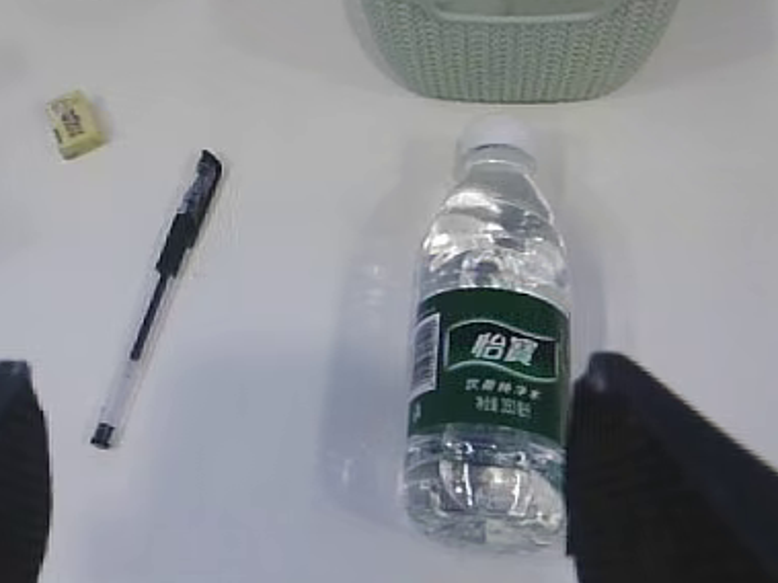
Operator: camera to the pen near (x=193, y=208) distance pls
Robot: Approx. 48 centimeters
Operator: How far to the left or right of where the gripper is pointing is the eraser near (x=74, y=126)?
Robot: 11 centimeters to the left
Operator: Exercise: find the lateral displacement from the fingertips to the pen near (x=193, y=208).
Robot: 4 centimeters to the left
Operator: Would a 30 centimeters advance of the TCP along its approach vector fall short of the eraser near (x=74, y=126)?
Robot: Yes
